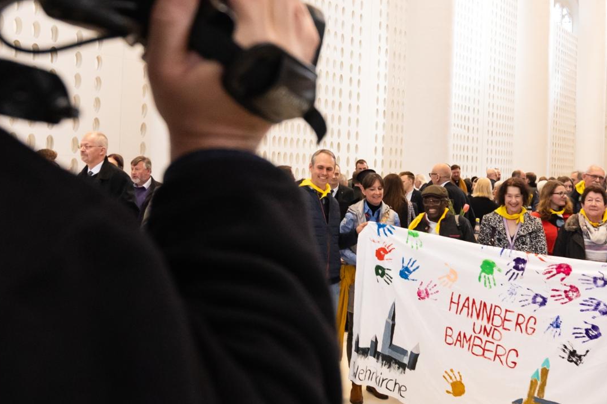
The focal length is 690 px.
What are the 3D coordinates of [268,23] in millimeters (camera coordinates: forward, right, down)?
(618, -32, -160)

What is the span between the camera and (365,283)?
475 centimetres

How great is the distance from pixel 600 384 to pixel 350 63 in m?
7.99

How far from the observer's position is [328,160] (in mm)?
5792

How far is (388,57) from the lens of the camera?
1201 centimetres

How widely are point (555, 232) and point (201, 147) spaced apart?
574 cm

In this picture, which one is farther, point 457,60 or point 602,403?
point 457,60

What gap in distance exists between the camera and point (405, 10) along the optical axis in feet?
40.8

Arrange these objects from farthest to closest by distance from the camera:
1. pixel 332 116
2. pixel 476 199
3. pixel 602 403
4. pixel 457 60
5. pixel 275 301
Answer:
pixel 457 60 > pixel 332 116 > pixel 476 199 > pixel 602 403 > pixel 275 301

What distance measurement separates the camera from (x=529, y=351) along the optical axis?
3972mm

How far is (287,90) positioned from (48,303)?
282mm

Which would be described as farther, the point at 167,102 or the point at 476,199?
the point at 476,199

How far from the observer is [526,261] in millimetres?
4031

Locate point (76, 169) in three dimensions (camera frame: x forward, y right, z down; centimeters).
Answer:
(677, -226, -33)

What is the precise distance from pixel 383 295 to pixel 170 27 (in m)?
4.17

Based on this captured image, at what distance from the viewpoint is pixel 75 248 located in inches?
16.1

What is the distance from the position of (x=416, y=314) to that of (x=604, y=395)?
3.88 ft

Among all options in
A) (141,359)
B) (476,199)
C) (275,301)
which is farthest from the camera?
(476,199)

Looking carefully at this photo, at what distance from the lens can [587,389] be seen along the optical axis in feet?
12.4

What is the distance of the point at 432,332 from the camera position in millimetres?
4378

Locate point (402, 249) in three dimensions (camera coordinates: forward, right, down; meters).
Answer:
(4.59, 0.65, 0.32)

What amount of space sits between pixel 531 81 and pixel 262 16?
592 inches

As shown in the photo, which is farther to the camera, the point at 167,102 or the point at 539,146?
the point at 539,146
